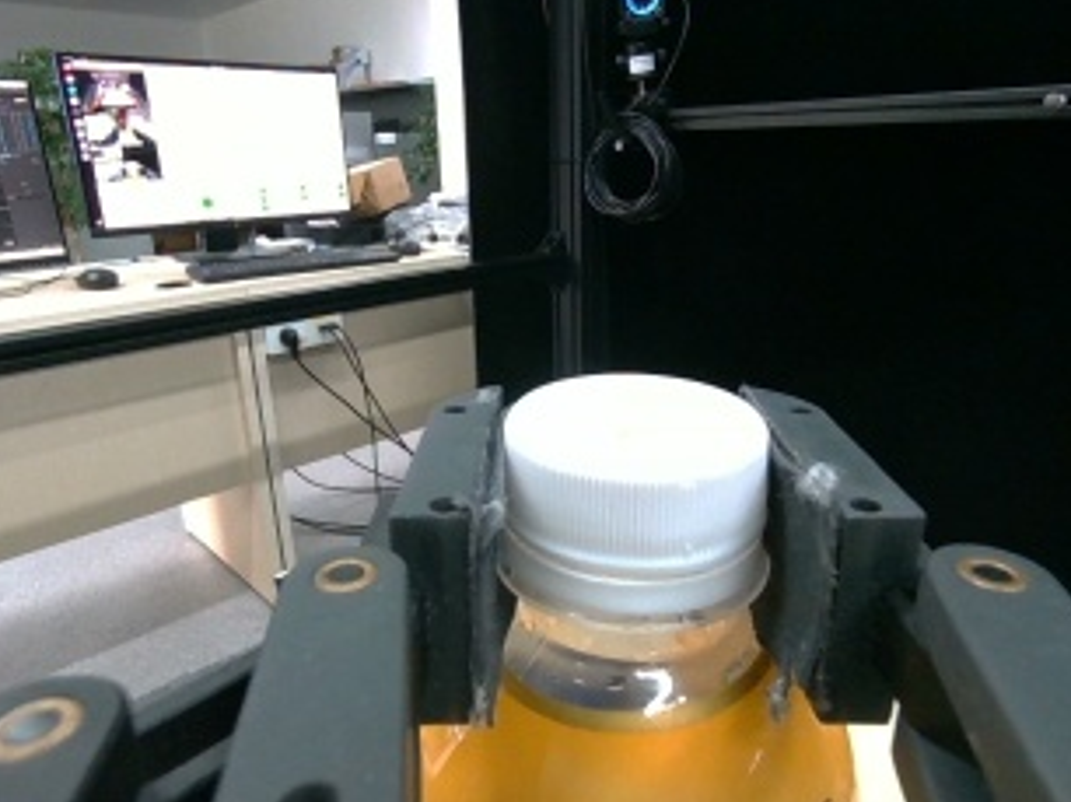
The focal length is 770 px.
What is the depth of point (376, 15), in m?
4.489
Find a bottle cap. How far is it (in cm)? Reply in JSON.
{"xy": [635, 450], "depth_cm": 8.5}
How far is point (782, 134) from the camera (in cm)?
115.3
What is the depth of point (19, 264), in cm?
150.7
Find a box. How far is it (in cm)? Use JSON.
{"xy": [376, 176], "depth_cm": 195.9}
